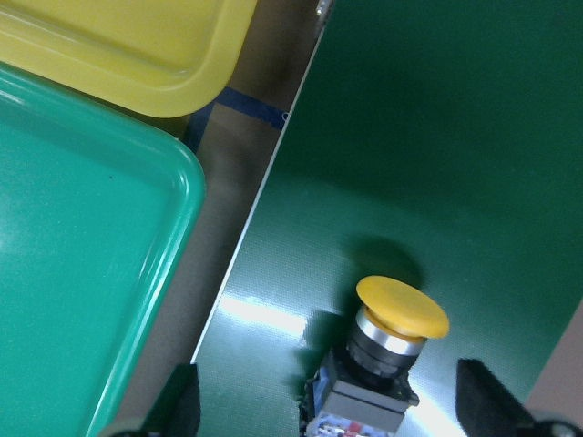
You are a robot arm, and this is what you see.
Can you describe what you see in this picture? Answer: A push button with a yellow-orange cap on a dark base stands on a dark green surface between your gripper's fingers, with parts of a teal tray and a yellow tray on the left.
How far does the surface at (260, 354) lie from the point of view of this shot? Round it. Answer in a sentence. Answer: The surface at (260, 354) lies at roughly 19 centimetres from the camera.
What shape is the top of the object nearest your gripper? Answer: It is a rounded disc, like a mushroom cap.
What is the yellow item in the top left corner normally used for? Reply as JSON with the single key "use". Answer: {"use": "holding or carrying things"}
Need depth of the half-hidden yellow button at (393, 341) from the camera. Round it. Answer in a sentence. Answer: The estimated depth of the half-hidden yellow button at (393, 341) from the camera is 16 centimetres.
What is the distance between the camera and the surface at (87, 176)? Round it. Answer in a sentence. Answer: From the lens, the surface at (87, 176) is about 24 centimetres away.
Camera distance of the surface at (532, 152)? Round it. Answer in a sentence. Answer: In this image, the depth of the surface at (532, 152) is roughly 17 centimetres.
